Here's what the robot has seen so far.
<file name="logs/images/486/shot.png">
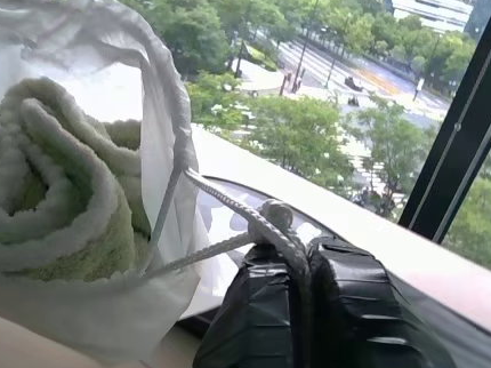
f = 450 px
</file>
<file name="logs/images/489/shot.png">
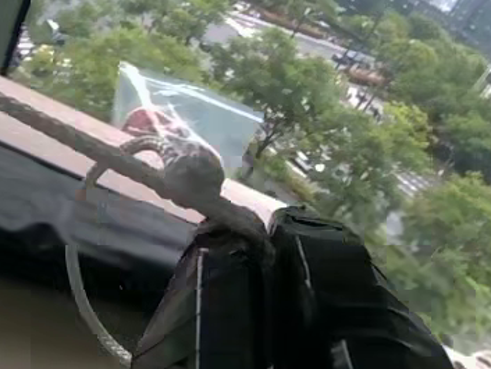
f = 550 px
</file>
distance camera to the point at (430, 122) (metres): 1.023
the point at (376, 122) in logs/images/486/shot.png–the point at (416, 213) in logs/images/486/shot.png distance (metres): 0.226
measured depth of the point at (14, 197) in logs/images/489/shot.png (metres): 0.406
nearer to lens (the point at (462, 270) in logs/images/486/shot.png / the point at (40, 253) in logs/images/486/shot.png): point at (40, 253) in logs/images/486/shot.png
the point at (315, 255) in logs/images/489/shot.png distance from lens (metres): 0.074
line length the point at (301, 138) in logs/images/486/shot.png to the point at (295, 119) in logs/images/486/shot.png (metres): 0.047
